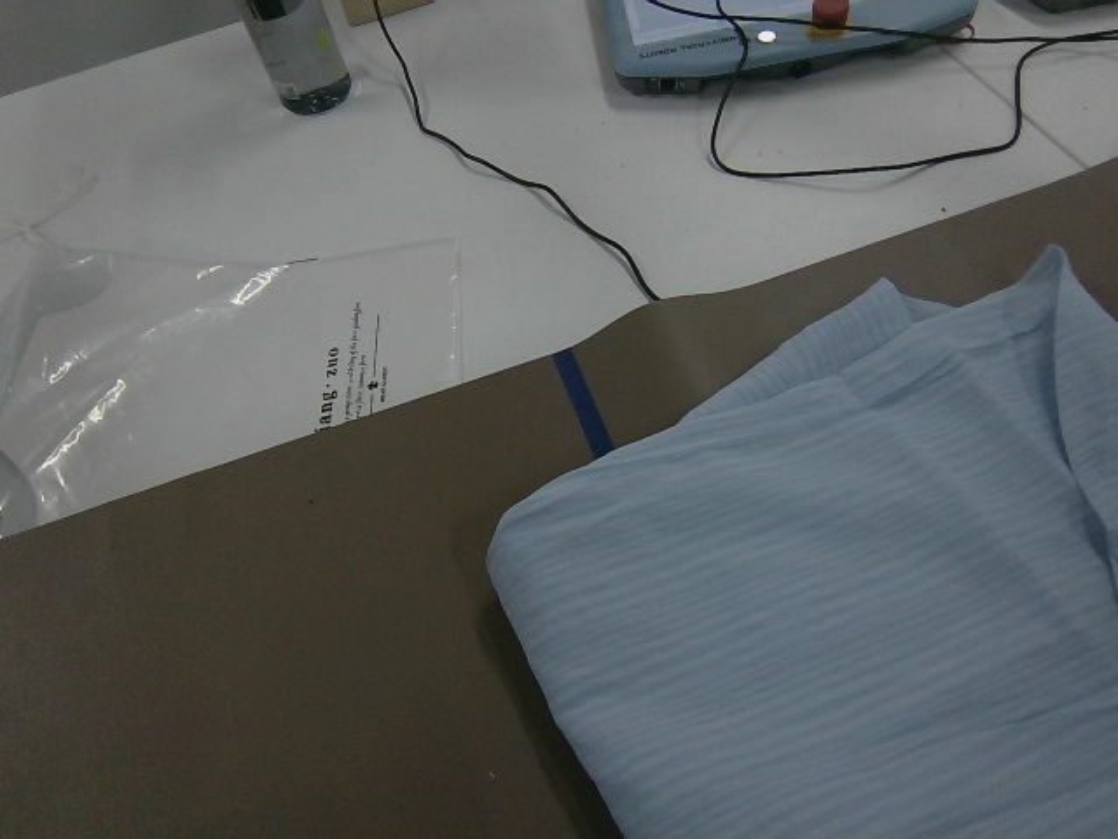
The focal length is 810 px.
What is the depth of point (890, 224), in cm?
56.5
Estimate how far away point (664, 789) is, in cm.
25.8
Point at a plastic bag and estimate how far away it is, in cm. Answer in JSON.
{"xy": [149, 371], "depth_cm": 56.0}
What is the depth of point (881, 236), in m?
0.56
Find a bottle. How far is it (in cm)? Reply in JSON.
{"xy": [289, 30], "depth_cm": 69.0}
